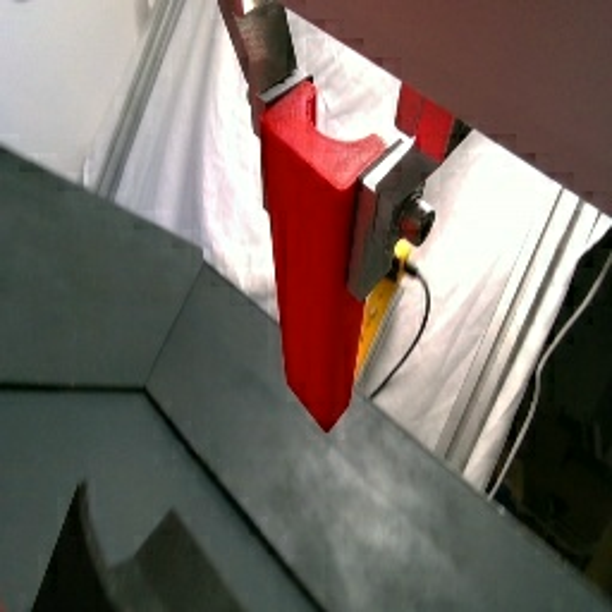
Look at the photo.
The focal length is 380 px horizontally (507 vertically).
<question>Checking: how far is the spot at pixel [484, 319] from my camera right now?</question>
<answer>About 56.2 centimetres from the camera.</answer>
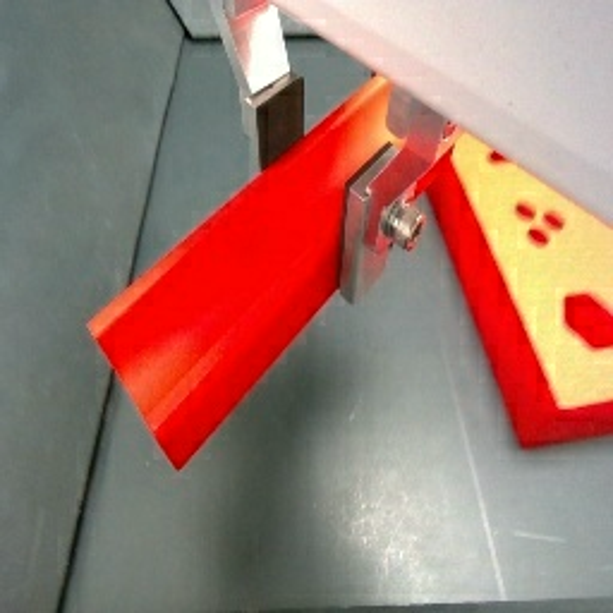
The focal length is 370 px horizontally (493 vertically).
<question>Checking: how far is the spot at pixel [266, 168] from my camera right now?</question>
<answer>About 14.2 centimetres from the camera.</answer>
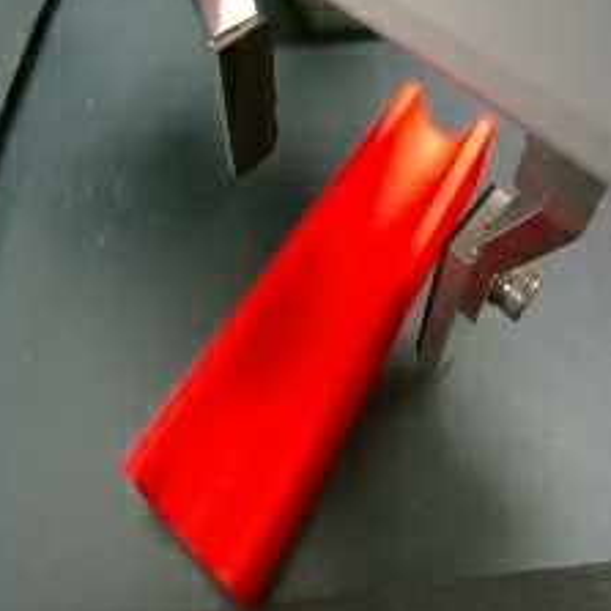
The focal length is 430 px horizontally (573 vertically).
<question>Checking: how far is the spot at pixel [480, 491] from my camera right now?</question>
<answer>About 12.1 centimetres from the camera.</answer>
